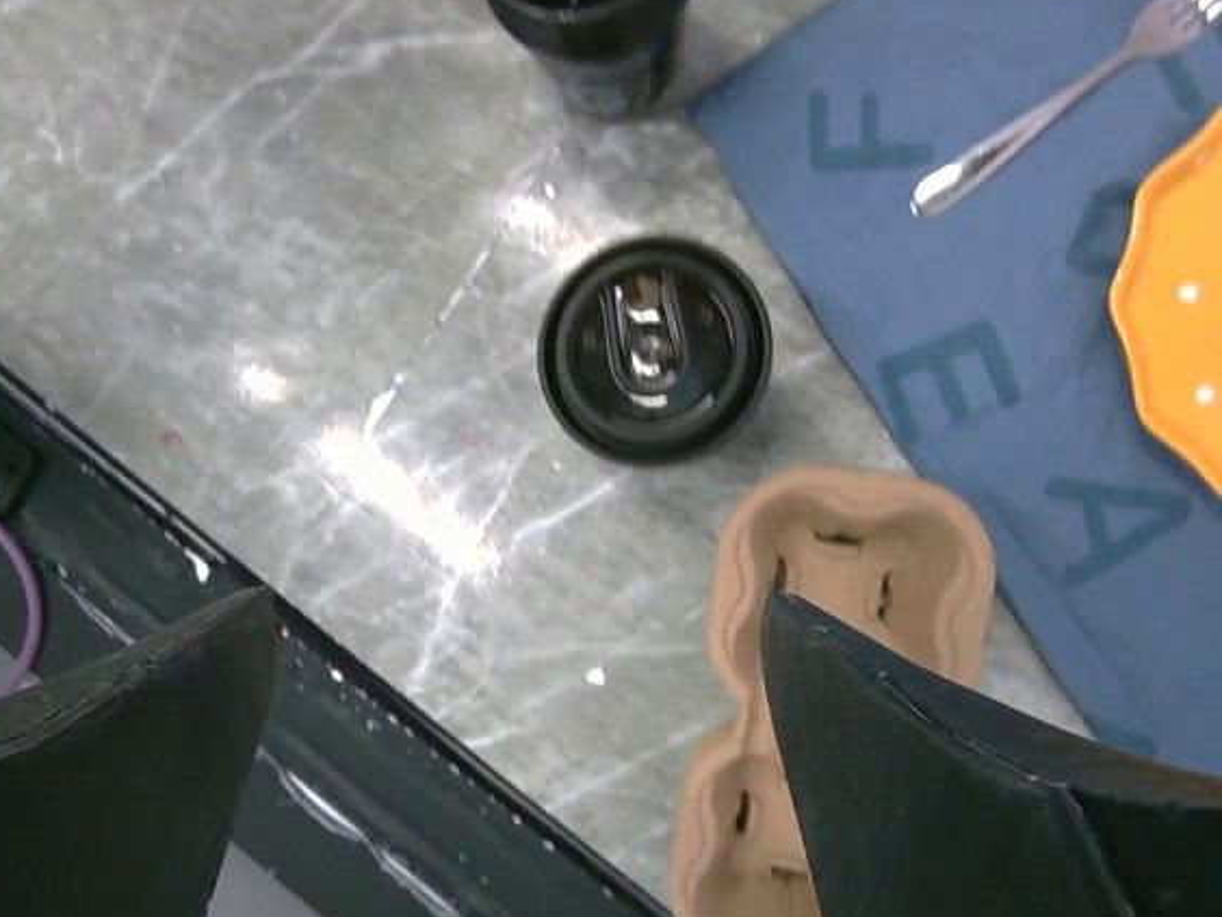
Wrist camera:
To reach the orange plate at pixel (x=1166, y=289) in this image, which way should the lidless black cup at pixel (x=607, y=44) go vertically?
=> Down
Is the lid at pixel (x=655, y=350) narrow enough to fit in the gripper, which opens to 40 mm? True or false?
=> False
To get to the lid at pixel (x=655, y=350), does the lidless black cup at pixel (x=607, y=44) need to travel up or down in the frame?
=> Down
